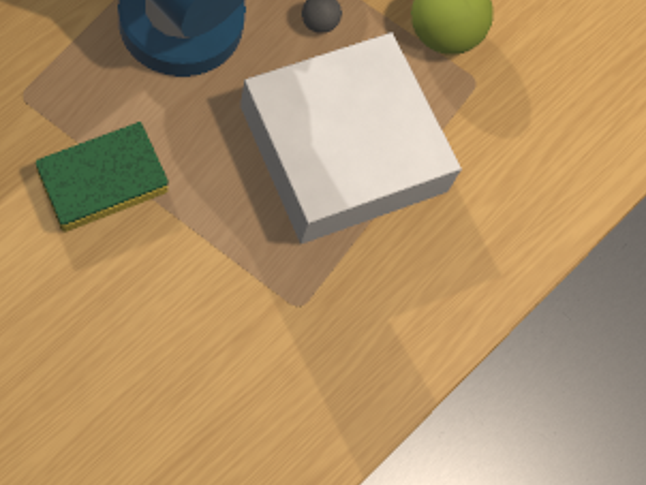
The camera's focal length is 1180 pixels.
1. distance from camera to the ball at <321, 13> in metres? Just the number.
1.137
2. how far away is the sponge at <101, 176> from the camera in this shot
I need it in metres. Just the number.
1.061
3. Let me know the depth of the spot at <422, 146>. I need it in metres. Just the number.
1.081
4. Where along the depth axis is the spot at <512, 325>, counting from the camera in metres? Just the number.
1.095
